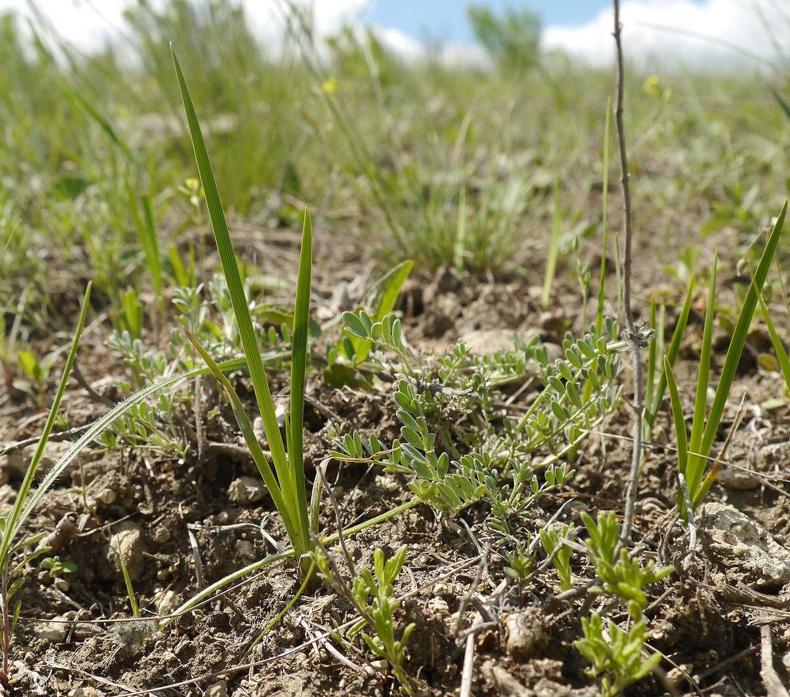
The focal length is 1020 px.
**Question:** Range to the green grass blade at (233, 282)?
**Answer:** Approximately 31.3 centimetres.

**Question:** From where the camera is, is the clump of grass at (257, 372) the more distant one compared to the surface at (170, 580)? Answer yes or no.
**Answer:** No.

**Question:** camera to the small green sprout at (619, 564) distance pls
**Answer:** It's about 29.4 centimetres away.

**Question:** I want to know how far the thin dead stick at (338, 523) is from the camera.
**Answer:** 30.9 centimetres.

